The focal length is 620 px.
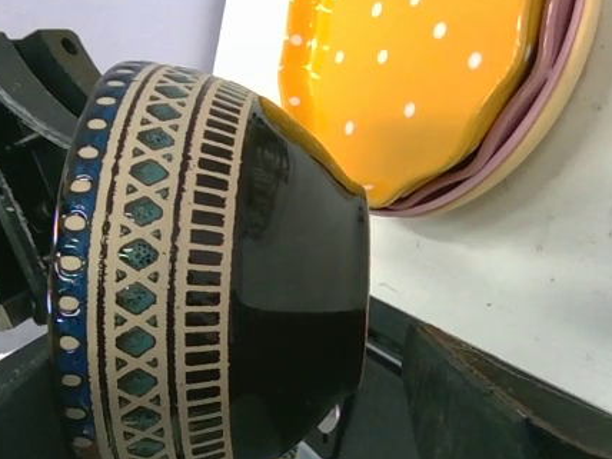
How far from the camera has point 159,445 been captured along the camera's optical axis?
118 millimetres

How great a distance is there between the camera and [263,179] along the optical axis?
0.122 m

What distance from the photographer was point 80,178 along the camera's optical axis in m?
0.111

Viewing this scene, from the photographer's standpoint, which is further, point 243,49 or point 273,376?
point 243,49

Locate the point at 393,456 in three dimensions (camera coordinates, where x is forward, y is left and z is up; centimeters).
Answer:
(36.9, -5.2, -13.6)

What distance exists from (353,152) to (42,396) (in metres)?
0.276

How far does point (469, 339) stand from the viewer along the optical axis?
33.5cm

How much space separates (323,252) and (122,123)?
0.157 feet

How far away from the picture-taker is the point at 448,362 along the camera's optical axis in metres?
0.120

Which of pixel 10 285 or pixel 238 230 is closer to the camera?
pixel 238 230

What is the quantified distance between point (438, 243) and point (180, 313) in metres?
0.272

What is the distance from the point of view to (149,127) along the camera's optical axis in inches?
4.58

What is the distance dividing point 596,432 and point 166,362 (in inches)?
2.75

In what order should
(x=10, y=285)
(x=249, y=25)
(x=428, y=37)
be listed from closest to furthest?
(x=10, y=285), (x=428, y=37), (x=249, y=25)

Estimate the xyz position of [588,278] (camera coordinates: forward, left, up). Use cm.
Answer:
(28.2, -12.4, -2.2)

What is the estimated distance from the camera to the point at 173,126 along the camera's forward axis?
11.8cm

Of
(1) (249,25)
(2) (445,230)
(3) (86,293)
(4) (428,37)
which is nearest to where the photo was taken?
(3) (86,293)

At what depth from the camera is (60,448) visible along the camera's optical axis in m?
0.119

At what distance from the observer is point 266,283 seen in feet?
0.389

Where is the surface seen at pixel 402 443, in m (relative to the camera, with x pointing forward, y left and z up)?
(0.365, -0.056, -0.126)

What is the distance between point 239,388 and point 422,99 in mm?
233

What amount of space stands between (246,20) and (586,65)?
41.0 centimetres

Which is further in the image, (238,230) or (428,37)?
(428,37)
